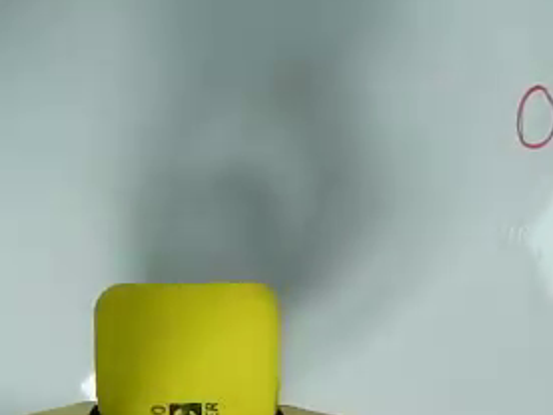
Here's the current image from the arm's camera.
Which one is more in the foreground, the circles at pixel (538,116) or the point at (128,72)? The point at (128,72), by the look of it.
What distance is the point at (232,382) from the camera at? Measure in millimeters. 93 mm, roughly.
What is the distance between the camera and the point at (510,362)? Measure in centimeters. Approximately 20 cm.
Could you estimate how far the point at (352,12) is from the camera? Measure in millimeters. Close to 180 mm.
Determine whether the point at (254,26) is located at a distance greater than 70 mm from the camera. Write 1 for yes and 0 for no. 1
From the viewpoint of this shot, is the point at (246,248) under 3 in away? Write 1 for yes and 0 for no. 0
